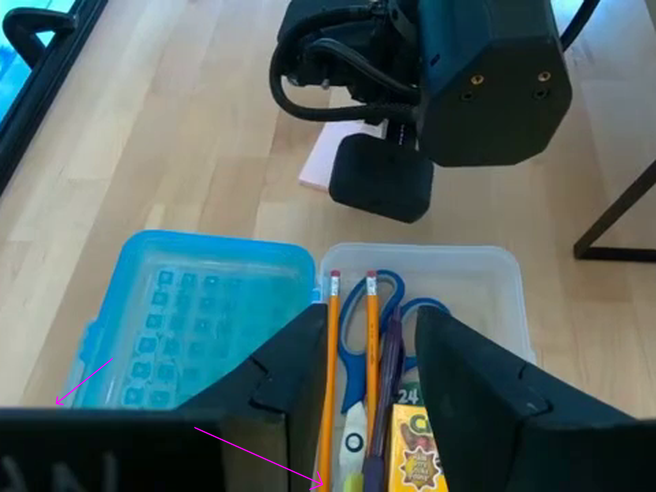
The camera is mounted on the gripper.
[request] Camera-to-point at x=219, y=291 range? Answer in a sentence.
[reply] The estimated depth of the point at x=219, y=291 from the camera is 33 cm.
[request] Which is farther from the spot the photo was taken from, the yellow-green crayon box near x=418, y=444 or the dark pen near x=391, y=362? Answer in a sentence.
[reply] Comparing how far the yellow-green crayon box near x=418, y=444 and the dark pen near x=391, y=362 are from the camera, the farther is the dark pen.
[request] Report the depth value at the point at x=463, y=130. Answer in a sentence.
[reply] The point at x=463, y=130 lies at roughly 19 cm from the camera.
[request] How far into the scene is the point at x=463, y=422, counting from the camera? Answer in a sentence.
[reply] From the lens, the point at x=463, y=422 is about 8 cm away.
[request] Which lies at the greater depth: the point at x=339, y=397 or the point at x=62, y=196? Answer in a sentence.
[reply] Of the pair the point at x=339, y=397 and the point at x=62, y=196, the one farther out is the point at x=62, y=196.
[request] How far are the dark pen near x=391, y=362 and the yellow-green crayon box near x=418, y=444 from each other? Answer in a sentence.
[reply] The Euclidean distance from the dark pen near x=391, y=362 to the yellow-green crayon box near x=418, y=444 measures 6 cm.
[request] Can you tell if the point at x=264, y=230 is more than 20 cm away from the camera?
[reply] yes
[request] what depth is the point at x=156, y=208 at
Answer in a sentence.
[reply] The distance between the camera and the point at x=156, y=208 comes out to 38 cm.
